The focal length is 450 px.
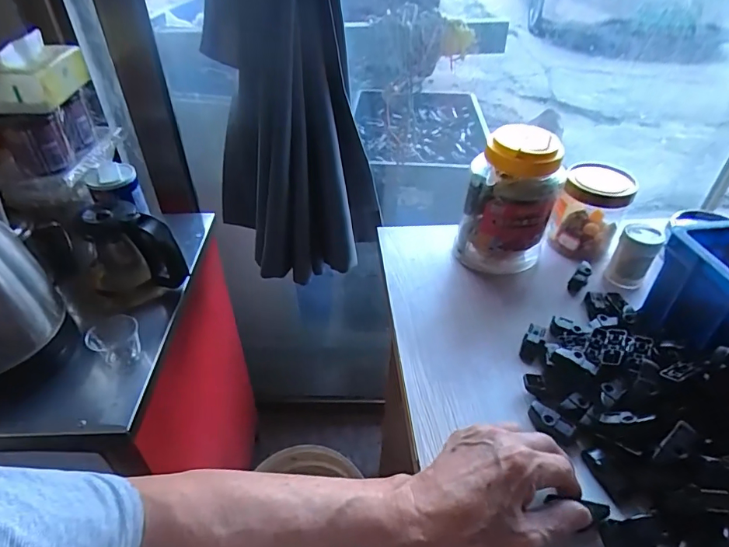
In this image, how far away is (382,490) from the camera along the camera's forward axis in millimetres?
337

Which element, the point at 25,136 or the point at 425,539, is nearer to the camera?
the point at 425,539

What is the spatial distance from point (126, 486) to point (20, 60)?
0.507 m

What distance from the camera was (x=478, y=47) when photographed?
0.827 metres

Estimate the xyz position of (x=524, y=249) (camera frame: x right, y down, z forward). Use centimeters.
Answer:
(20.5, -3.1, 57.6)

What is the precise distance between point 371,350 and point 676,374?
1.070m

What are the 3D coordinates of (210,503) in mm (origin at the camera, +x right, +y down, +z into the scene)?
(-112, 168, 329)

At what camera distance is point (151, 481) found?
1.135ft

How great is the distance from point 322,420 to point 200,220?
74.1cm

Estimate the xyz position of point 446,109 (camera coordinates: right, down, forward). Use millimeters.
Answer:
(290, -579, 1599)

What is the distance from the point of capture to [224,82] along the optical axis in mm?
892

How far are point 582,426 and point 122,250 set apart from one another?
1.857ft

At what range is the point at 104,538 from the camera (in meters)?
0.288

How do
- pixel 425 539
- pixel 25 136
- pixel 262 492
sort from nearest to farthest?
1. pixel 425 539
2. pixel 262 492
3. pixel 25 136

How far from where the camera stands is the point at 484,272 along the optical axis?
0.596 meters

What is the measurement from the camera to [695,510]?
1.093 ft

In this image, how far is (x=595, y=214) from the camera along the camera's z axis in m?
0.640

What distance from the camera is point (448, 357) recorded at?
492 mm

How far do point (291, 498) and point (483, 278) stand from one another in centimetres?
36.9

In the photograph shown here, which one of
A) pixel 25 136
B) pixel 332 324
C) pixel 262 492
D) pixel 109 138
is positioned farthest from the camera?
pixel 332 324

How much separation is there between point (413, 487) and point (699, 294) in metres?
0.334

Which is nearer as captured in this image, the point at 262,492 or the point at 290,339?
the point at 262,492
